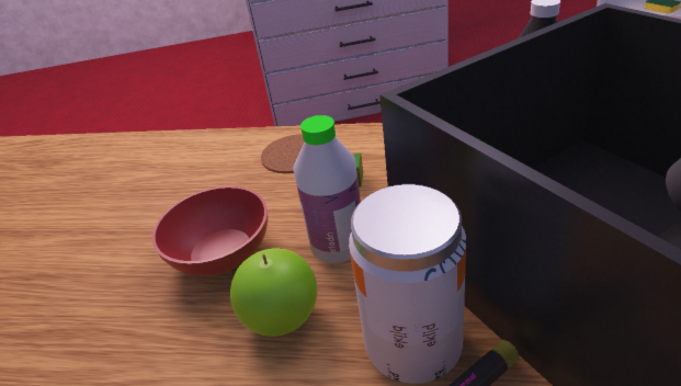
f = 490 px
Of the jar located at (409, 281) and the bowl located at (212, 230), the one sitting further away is the bowl.
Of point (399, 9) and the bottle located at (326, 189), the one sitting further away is point (399, 9).
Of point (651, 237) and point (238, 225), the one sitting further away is point (238, 225).
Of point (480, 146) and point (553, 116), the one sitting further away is point (553, 116).
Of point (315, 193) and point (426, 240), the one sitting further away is point (315, 193).
